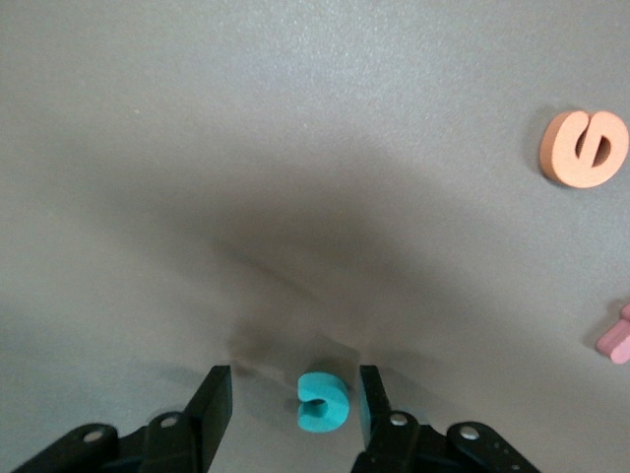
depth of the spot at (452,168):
133 millimeters
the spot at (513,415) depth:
163 millimeters
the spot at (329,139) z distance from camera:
130 millimeters
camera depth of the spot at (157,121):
128 millimeters
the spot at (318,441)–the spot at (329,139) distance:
128 millimeters
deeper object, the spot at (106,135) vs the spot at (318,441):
The spot at (318,441)
